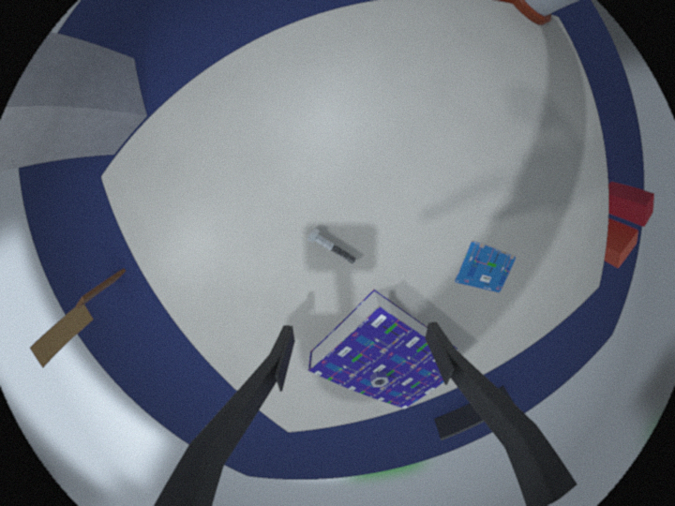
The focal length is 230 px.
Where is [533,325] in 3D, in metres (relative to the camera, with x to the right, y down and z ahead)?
(0.350, 0.130, 0.279)

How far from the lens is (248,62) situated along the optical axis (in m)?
0.154

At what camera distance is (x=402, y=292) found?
0.243 meters

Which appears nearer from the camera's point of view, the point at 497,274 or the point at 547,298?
the point at 497,274

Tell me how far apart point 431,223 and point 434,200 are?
24 mm

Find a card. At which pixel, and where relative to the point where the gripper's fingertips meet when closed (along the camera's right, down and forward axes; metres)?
(485,267), offset (0.167, -0.025, 0.120)

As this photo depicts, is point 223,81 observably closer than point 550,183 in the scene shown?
Yes

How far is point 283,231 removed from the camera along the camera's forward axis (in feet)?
0.711

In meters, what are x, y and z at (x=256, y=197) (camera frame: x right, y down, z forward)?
(-0.078, -0.054, 0.204)

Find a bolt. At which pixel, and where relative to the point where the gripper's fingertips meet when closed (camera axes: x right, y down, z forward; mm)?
(330,245), offset (-20, -50, 98)

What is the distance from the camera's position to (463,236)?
0.724 feet

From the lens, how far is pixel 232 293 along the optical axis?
0.241m

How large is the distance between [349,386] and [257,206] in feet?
0.782

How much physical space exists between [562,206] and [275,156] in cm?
38.7

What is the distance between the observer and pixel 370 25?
0.141 m

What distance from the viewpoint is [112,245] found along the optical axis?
113.2 cm

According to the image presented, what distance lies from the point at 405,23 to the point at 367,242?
0.244 meters

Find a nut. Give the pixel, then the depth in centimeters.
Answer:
(379, 376), 23.4 centimeters

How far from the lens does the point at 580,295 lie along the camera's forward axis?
26.6cm

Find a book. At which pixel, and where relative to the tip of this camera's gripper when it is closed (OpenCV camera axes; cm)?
(379, 350), offset (3.3, 6.5, 11.5)

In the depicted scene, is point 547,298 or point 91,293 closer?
point 547,298
